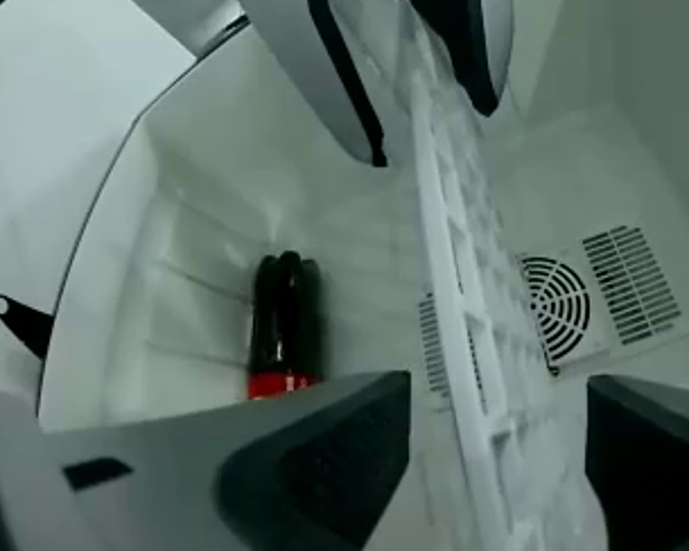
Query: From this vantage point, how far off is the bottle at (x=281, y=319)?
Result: Approx. 12.7 inches.
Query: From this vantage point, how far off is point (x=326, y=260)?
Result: Approx. 14.9 inches.
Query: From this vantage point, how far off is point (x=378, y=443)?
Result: Approx. 3.4 inches.
